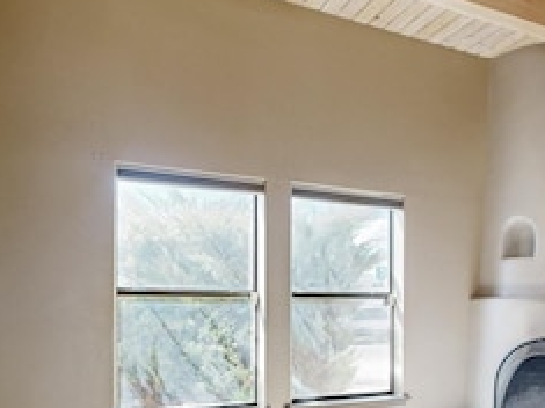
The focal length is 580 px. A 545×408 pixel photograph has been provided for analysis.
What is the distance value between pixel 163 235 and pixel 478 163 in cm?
235

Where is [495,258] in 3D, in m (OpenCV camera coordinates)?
(1.67, 0.41, 4.06)

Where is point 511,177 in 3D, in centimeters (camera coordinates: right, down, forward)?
(177, -18, 409)

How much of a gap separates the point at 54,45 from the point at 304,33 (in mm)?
1448

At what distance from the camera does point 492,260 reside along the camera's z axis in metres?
4.07

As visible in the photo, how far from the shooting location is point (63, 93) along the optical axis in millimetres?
3335

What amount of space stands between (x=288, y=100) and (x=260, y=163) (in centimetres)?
45

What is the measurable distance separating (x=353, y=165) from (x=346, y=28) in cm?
90

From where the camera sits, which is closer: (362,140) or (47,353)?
(47,353)

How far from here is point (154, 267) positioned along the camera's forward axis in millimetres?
3405

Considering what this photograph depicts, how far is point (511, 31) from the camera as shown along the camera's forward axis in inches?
154

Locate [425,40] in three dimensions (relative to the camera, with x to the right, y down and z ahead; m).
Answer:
(1.13, -1.12, 4.24)

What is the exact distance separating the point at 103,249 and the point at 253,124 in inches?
44.9

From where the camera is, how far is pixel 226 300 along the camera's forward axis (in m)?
3.49

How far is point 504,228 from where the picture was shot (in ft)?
13.4

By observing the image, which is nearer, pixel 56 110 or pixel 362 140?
pixel 56 110

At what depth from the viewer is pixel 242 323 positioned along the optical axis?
3.52m

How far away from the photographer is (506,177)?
4.11 metres

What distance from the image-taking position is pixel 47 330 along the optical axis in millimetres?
3102

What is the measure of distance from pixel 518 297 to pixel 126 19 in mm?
2982

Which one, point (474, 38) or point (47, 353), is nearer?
point (47, 353)
